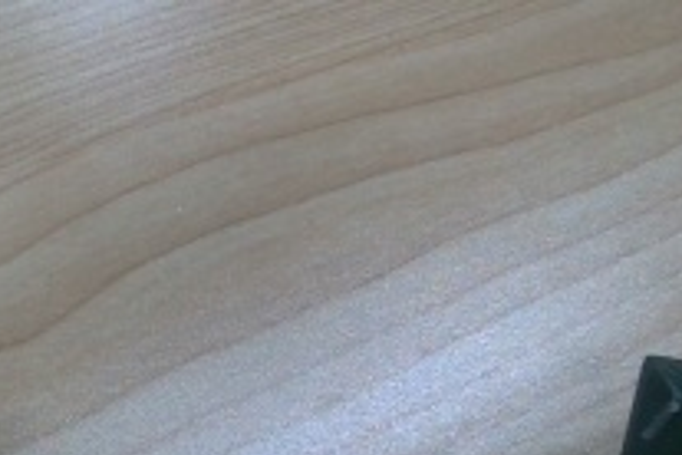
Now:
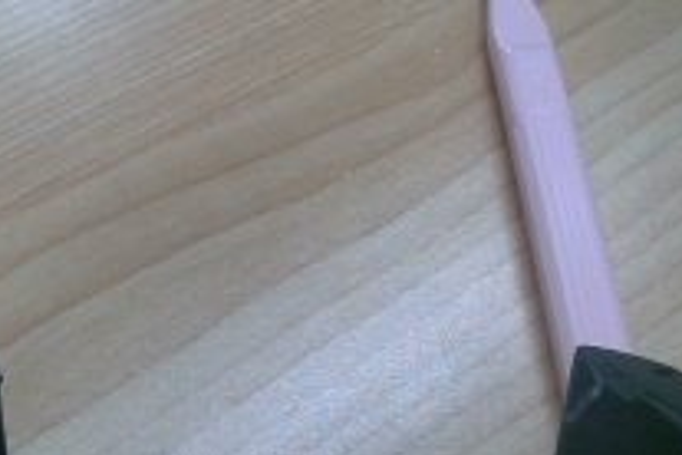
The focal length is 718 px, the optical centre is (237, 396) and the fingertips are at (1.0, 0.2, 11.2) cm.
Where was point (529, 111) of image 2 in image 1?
out of view
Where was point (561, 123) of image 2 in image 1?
out of view
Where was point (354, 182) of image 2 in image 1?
[564, 134]
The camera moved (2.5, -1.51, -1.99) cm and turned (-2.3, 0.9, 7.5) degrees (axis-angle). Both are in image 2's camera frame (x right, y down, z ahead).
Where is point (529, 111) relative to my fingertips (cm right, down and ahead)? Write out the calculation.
In image 1: out of view, so can't triangulate
Depth: about 14.0 cm
Right of the camera = (x - centre x) * depth / focal length = (529 - 237) * 14.0 / 718 = 5.7 cm
Down from the camera = (y - centre y) * depth / focal length = (111 - 396) * 14.0 / 718 = -5.6 cm
Offset = (right, down, depth) - fingertips = (5.7, -5.6, 14.0) - (1.0, 0.2, 11.2) = (4.7, -5.8, 2.8) cm
Between the fingers? no
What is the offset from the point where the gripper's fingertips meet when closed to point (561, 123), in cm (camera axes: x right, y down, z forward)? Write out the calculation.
In image 1: out of view, so can't triangulate
Depth: about 13.9 cm
Right of the camera = (x - centre x) * depth / focal length = (561 - 237) * 13.9 / 718 = 6.3 cm
Down from the camera = (y - centre y) * depth / focal length = (123 - 396) * 13.9 / 718 = -5.3 cm
Offset = (right, down, depth) - fingertips = (6.3, -5.3, 13.9) - (1.0, 0.2, 11.2) = (5.3, -5.5, 2.7) cm
Between the fingers? no
